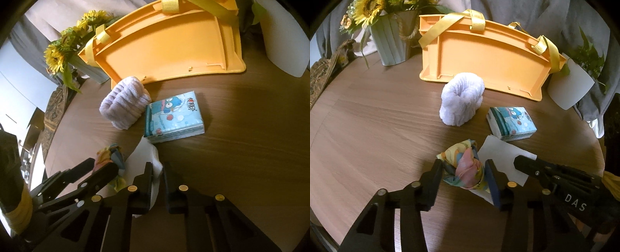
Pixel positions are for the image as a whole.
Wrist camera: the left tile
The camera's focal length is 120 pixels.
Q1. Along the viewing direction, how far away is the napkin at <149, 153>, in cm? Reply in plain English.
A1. The napkin at <149, 153> has a depth from the camera of 13.7 cm.

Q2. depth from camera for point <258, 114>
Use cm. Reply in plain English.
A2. Seen from the camera, point <258, 114> lies at a depth of 10.8 cm.

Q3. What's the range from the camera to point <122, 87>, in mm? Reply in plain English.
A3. The depth of point <122, 87> is 177 mm.

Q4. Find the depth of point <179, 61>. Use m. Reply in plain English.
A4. The camera sees point <179, 61> at a depth of 0.168 m.

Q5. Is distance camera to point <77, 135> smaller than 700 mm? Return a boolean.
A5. True

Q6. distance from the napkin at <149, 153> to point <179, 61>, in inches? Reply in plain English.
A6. As the crow flies, the napkin at <149, 153> to point <179, 61> is 6.0 in.

